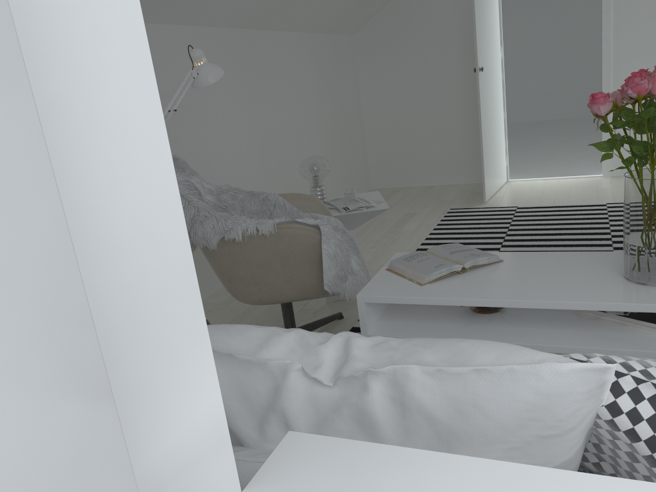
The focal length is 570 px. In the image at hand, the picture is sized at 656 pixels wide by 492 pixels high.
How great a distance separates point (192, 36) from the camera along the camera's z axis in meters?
3.45

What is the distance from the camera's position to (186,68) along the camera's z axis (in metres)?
3.39

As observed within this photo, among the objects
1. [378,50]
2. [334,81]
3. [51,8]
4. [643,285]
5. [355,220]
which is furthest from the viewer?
[378,50]

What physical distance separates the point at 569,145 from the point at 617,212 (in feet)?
11.6

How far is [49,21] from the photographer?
25 cm

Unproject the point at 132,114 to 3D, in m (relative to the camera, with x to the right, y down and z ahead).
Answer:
(-0.10, -0.07, 0.30)

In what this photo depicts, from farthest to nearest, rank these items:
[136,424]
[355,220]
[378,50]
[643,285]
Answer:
[378,50] → [355,220] → [643,285] → [136,424]

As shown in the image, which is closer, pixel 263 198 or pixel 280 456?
pixel 280 456

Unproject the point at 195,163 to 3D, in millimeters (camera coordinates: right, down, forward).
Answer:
(-808, -503, 3470)

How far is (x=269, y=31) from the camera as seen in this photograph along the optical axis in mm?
4300

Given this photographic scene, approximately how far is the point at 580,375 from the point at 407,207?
472 centimetres

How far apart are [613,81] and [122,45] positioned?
567 cm

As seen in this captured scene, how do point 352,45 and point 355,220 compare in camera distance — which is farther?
point 352,45

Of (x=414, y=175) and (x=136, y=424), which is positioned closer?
(x=136, y=424)

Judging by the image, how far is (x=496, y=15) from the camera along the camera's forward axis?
5.16m

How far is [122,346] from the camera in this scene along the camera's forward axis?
290mm

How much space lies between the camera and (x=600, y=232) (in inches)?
148

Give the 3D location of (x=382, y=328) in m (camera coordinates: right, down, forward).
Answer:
(0.18, 0.28, 1.89)

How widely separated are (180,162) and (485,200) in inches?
125

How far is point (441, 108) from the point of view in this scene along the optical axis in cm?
577

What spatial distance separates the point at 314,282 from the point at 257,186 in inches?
75.4

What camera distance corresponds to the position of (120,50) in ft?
0.96

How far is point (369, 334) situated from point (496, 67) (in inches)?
161
